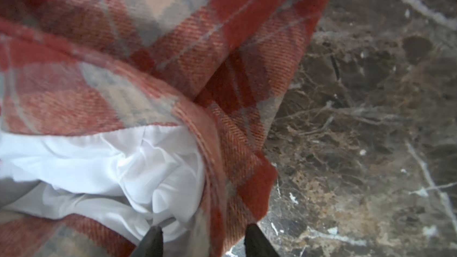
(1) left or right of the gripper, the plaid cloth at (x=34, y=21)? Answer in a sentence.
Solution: In this image, the plaid cloth at (x=34, y=21) sits on the gripper's left.
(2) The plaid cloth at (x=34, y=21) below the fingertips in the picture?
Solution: No.
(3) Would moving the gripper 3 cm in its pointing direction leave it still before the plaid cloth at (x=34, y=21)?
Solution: Yes
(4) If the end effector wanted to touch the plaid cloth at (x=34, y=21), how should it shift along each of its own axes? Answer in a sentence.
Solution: Measured from the fingertips in the gripper frame, the plaid cloth at (x=34, y=21) lies 8.7 cm left, 9.3 cm up and 4.7 cm forward.
